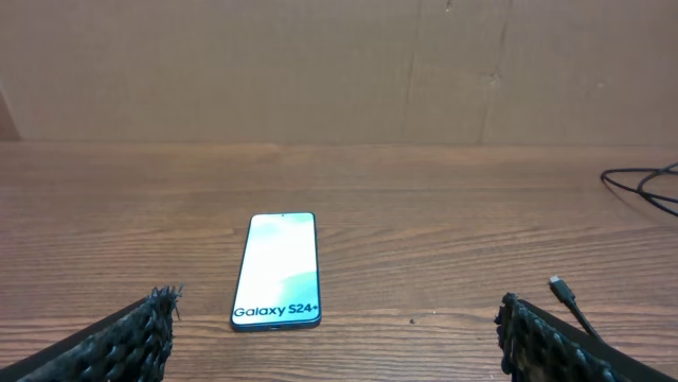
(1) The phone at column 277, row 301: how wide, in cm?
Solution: I'd put it at 7.3 cm.
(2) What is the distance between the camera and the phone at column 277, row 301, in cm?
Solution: Roughly 29.8 cm from the viewpoint.
